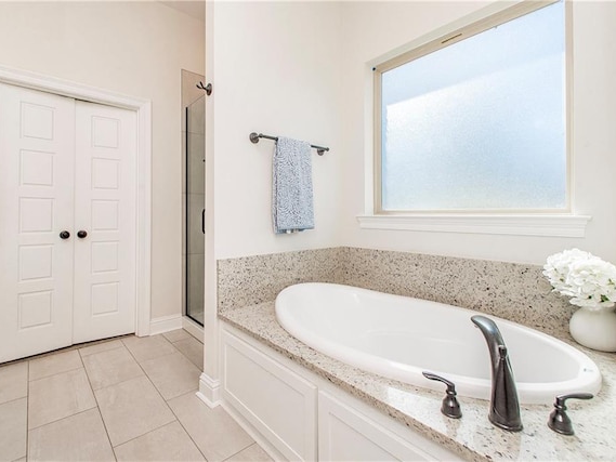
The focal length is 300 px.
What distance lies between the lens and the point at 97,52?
7.46 ft

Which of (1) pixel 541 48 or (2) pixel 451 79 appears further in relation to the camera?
(2) pixel 451 79

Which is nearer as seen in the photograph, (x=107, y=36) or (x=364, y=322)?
(x=364, y=322)

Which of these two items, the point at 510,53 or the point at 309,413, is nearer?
the point at 309,413

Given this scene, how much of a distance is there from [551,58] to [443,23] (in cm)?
58

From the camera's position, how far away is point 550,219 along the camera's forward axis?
1.36 meters

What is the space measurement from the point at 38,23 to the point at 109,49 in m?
0.43

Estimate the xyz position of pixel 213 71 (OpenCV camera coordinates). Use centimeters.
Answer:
(-50, -84, 157)

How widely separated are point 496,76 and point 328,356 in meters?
1.68

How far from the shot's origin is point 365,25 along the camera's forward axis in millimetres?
2085

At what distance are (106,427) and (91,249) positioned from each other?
4.78 feet

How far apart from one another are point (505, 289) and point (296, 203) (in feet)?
3.91

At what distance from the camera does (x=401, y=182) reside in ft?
6.69

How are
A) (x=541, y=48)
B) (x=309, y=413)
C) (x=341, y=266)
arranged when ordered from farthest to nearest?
(x=341, y=266), (x=541, y=48), (x=309, y=413)

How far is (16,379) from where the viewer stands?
5.88 feet

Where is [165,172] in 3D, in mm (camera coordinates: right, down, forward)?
(-1273, -518, 2610)

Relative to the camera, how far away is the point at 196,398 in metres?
1.62

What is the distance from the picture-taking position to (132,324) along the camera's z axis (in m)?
2.52

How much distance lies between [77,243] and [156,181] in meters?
0.77

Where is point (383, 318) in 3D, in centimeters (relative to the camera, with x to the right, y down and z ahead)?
(42, 49, 168)

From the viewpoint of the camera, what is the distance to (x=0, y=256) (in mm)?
1951

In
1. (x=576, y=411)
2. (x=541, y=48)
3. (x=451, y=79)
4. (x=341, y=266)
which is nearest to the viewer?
(x=576, y=411)

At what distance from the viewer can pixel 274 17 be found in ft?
6.04
